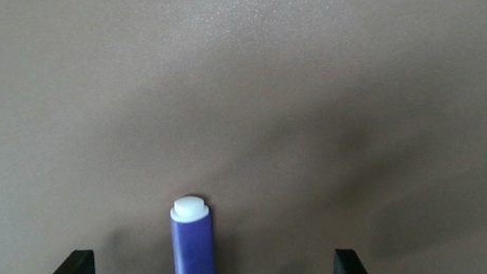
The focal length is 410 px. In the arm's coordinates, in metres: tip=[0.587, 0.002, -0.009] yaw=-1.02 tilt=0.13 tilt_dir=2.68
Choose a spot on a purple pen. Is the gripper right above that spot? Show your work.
Purple pen: at (191, 219)
Going straight down, the gripper lands at: (215, 259)
Error right in the image ≈ -0.007 m
Error up in the image ≈ 0.021 m
Image right, in the arm's axes = (cos(yaw), sin(yaw)) = (cos(-1.02), sin(-1.02)) = (0.523, -0.852)
Image up, in the arm's axes = (-sin(yaw), cos(yaw)) = (0.852, 0.523)
Move = error right × image right + error up × image up = -0.007 × (0.523, -0.852) + 0.021 × (0.852, 0.523) = (0.014, 0.017) m
Target = tip + move = (0.587, 0.002) + (0.014, 0.017) = (0.601, 0.019) m
Distance to move = √(0.014² + 0.017²) = 0.022 m
Lined up (within 0.02 m)? 0.022 ≥ 0.02, so no
